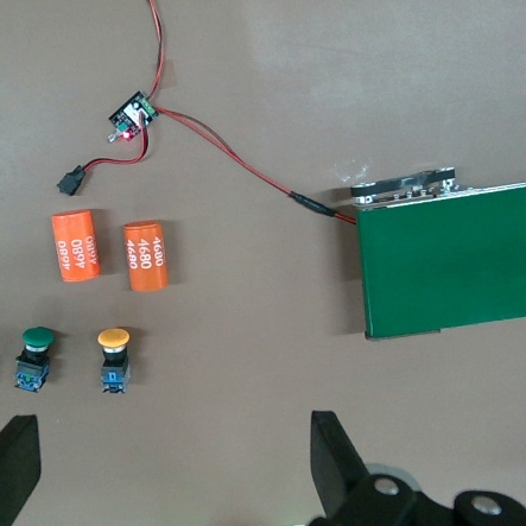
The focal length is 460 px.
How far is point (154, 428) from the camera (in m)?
0.637
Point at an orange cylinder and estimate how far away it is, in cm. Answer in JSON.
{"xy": [144, 235], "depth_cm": 53.9}
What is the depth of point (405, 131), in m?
0.538
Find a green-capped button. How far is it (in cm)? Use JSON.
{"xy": [38, 338], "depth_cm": 58.6}
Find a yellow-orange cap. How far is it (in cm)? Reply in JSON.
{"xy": [114, 338], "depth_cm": 57.9}
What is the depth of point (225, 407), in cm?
62.6
